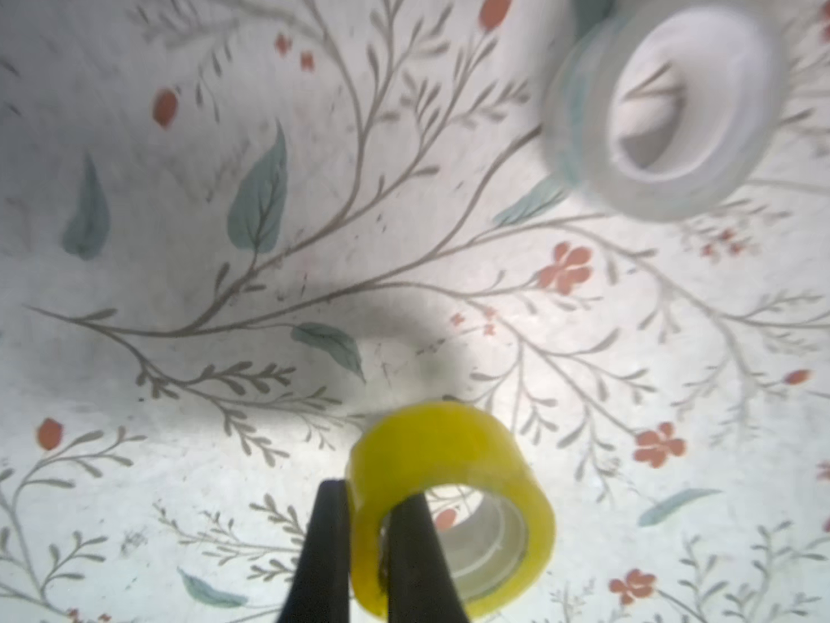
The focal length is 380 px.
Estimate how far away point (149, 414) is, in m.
0.118
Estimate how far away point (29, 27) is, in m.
0.088
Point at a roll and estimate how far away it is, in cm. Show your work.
Position in the image: (705, 27)
Endpoints: (578, 44), (767, 145)
Span in pixels = sqrt((767 - 578)**2 + (145 - 44)**2) = 214 px
Actual span ~ 4.7 cm
Depth = focal length * actual span / span in pixels = 380 * 4.7 / 214 = 8.3 cm
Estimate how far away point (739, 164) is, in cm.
8.8
